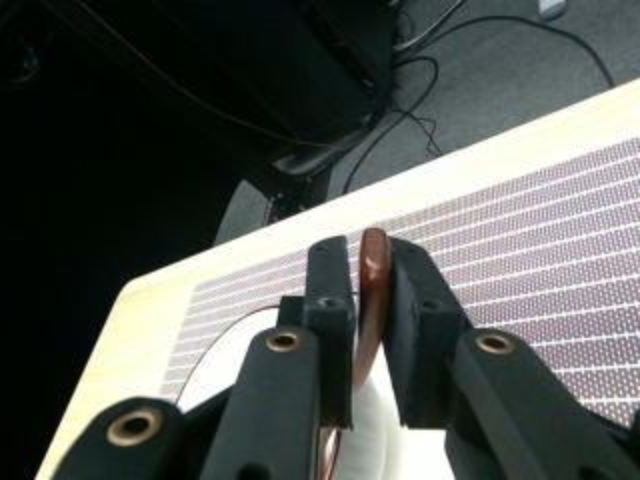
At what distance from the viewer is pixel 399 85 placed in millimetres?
1651

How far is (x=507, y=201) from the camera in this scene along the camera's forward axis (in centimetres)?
24.9

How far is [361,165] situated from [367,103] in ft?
0.717

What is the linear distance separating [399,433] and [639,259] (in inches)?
5.28

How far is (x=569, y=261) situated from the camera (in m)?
0.207

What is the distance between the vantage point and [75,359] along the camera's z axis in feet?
3.579

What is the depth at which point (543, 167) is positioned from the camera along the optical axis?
0.244m

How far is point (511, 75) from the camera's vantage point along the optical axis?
127.9cm

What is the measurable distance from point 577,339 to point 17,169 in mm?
1248

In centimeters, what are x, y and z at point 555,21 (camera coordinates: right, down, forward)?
(69.1, -64.5, 126.9)

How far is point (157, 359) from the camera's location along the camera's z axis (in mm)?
426

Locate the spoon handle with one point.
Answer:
(375,291)

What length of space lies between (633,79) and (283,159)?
1.166 meters

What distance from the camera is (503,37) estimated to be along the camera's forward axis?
1.393 m

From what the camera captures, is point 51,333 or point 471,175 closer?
point 471,175

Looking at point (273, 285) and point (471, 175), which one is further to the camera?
point (273, 285)

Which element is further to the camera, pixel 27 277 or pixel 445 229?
pixel 27 277

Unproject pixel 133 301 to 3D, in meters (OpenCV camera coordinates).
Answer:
(-0.234, 0.076, 0.542)
